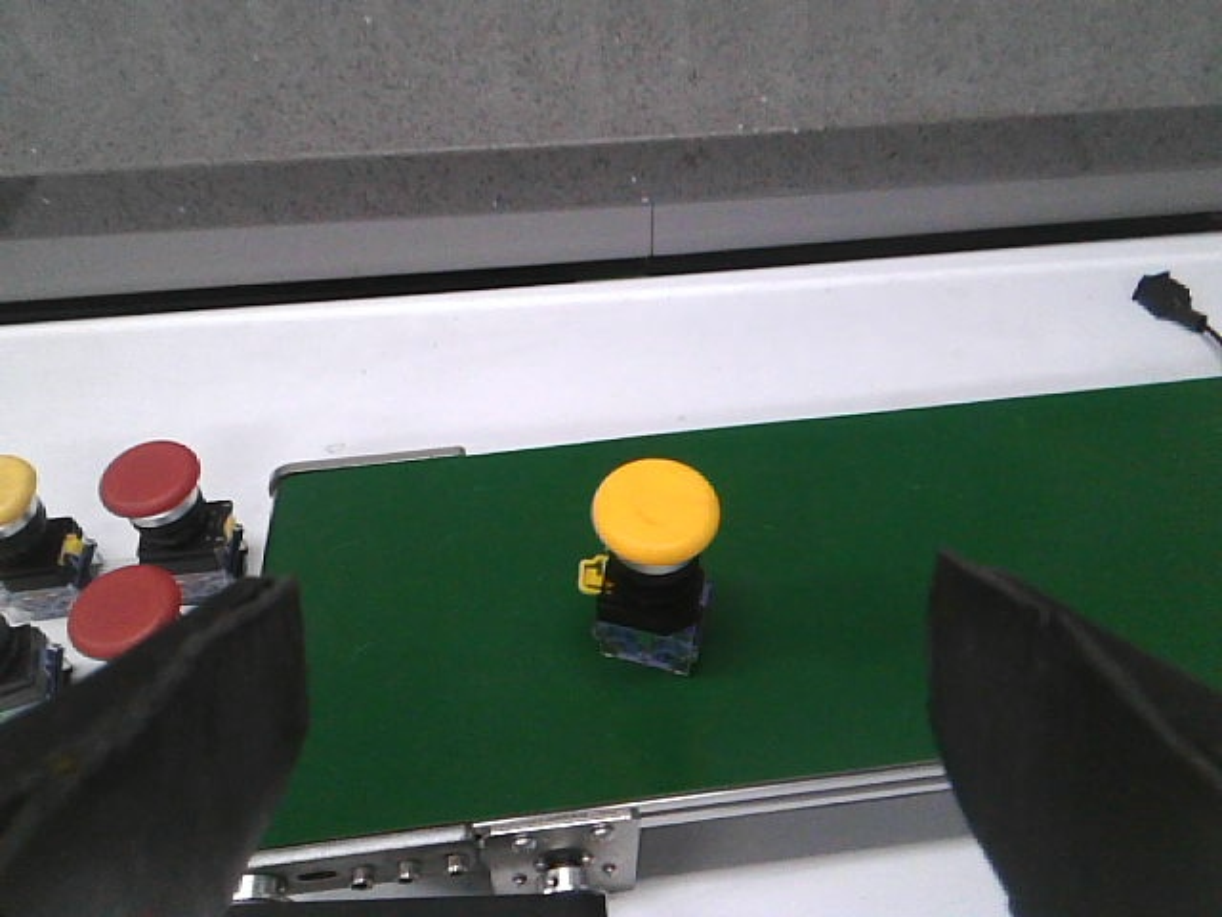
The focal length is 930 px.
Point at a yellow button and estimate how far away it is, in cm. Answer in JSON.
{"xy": [655, 511], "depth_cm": 27.9}
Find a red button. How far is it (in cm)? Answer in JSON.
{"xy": [128, 602], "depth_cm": 33.5}
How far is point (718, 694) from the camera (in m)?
0.314
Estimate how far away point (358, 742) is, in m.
0.306
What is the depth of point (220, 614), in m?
0.091
